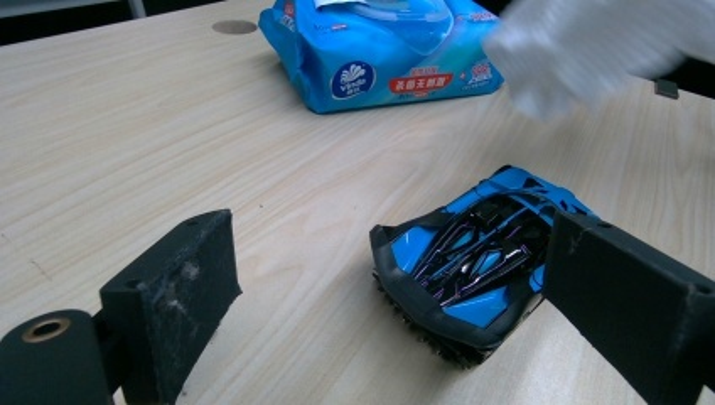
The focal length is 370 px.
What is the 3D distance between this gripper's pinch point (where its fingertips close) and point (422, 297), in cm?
4.3

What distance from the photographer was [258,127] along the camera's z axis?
0.888 feet

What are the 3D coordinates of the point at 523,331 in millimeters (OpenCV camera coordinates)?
(78, 60, 170)

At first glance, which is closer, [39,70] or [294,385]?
[294,385]

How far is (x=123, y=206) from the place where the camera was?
202 mm

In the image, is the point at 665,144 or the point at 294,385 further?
the point at 665,144

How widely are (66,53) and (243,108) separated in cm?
18.7

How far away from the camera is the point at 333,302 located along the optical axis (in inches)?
6.77

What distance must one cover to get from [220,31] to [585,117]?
1.253ft

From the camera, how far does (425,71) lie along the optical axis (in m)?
0.29

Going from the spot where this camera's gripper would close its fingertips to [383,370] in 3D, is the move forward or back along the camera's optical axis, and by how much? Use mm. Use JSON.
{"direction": "forward", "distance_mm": 38}

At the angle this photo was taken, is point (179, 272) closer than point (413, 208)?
Yes

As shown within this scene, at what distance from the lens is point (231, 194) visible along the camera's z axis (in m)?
0.22

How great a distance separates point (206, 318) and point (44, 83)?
319 millimetres

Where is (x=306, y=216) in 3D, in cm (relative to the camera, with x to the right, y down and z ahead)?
(-2.9, 0.8, 21.0)

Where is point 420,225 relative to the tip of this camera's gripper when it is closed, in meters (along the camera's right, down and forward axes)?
(0.020, 0.003, 0.059)

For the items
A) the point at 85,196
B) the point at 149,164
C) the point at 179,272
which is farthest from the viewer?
the point at 149,164

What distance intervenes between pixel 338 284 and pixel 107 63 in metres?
0.30

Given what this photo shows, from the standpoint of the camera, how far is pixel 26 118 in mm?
251

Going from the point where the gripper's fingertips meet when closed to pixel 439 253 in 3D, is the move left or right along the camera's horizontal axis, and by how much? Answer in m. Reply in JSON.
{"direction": "right", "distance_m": 0.027}

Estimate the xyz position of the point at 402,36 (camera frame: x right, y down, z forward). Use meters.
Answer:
(0.034, -0.127, 0.279)

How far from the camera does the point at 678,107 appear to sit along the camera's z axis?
37.1 centimetres

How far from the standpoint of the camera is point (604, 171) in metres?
0.27

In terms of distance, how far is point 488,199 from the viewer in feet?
0.61

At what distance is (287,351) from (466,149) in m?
0.20

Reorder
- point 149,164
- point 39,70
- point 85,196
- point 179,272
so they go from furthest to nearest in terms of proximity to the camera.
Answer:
1. point 39,70
2. point 149,164
3. point 85,196
4. point 179,272

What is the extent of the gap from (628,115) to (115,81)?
45.9 cm
